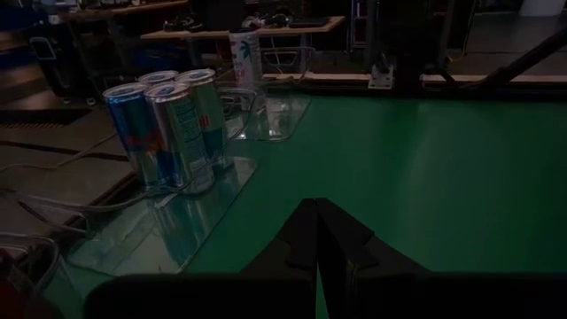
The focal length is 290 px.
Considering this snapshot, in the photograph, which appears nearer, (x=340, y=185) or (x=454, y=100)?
(x=340, y=185)

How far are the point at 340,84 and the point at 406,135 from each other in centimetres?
26.0

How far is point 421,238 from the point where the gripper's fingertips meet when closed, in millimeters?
227

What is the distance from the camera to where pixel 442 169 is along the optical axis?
38.3 cm

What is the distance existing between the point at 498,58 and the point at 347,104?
3.626 m

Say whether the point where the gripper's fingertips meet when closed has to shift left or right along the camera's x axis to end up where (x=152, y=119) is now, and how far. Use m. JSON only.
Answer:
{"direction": "left", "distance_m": 0.163}

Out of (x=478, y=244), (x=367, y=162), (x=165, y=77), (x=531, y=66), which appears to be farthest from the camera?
(x=531, y=66)

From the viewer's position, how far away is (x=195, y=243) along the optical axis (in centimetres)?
30.9

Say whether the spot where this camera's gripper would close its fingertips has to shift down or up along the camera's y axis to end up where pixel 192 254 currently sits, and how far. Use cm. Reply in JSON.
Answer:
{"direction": "down", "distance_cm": 7.6}

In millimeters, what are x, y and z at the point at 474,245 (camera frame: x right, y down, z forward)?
(184, 80, 276)

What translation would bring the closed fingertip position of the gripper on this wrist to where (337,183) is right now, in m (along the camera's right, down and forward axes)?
(0.058, 0.009, 0.268)

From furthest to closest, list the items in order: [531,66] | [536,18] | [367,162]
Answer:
[536,18] > [531,66] > [367,162]

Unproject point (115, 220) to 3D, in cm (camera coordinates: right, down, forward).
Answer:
(-20.9, 7.1, 35.1)

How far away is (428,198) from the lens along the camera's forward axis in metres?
0.338

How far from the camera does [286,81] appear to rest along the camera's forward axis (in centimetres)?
71.5

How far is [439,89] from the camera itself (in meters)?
0.588

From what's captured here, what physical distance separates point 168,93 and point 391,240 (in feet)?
0.940

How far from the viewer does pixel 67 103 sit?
3334 mm

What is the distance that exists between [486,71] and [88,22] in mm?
4159

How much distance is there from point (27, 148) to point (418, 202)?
126.04 inches

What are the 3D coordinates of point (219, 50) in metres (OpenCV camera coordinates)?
(-0.803, -1.350, 3.470)

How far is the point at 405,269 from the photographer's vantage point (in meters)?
0.056

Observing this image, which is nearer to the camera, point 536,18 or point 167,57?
point 167,57

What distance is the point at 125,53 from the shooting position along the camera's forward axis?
2909 millimetres

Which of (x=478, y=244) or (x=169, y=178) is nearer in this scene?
(x=478, y=244)

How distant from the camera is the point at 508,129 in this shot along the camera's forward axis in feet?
1.501

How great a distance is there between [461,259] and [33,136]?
3.508 metres
